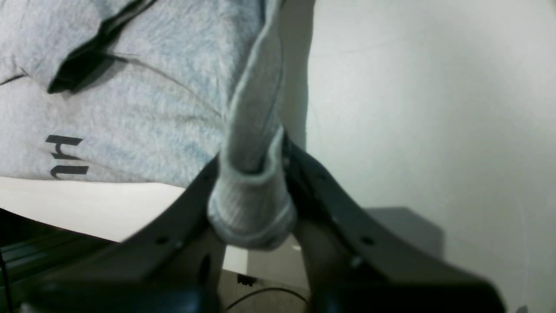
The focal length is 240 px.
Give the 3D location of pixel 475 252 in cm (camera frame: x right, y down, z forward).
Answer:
(7.9, 3.8, 9.4)

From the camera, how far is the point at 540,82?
0.273ft

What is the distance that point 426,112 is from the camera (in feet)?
0.313

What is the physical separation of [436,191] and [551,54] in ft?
0.199

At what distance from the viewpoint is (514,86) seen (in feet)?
0.282

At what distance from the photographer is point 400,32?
96 millimetres

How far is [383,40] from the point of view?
98mm

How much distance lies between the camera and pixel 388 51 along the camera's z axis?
0.098m

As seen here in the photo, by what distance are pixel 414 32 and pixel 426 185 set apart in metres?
0.062

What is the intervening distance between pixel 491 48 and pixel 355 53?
48 mm

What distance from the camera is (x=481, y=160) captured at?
3.57 inches

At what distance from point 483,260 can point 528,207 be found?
0.085 ft

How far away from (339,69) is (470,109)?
53 millimetres

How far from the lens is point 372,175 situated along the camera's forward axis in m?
0.103

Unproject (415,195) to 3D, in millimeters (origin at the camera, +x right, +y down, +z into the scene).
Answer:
(57, 16, 98)

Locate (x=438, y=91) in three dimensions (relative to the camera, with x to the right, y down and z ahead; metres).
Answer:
(0.063, -0.026, 0.094)

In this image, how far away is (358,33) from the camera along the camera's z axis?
0.331ft

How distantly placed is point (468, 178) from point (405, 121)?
0.032 metres
